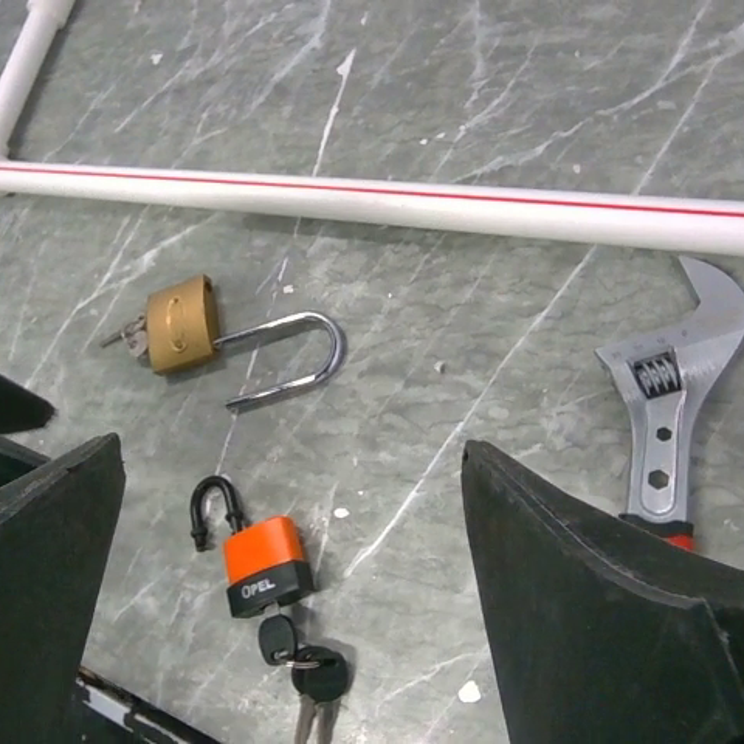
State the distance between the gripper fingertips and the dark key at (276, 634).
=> 22 cm
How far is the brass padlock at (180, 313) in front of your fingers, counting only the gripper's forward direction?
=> 22 cm
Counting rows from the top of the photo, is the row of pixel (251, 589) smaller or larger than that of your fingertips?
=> larger
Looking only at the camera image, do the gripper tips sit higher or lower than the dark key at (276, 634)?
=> higher
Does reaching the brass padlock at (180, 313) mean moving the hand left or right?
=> left
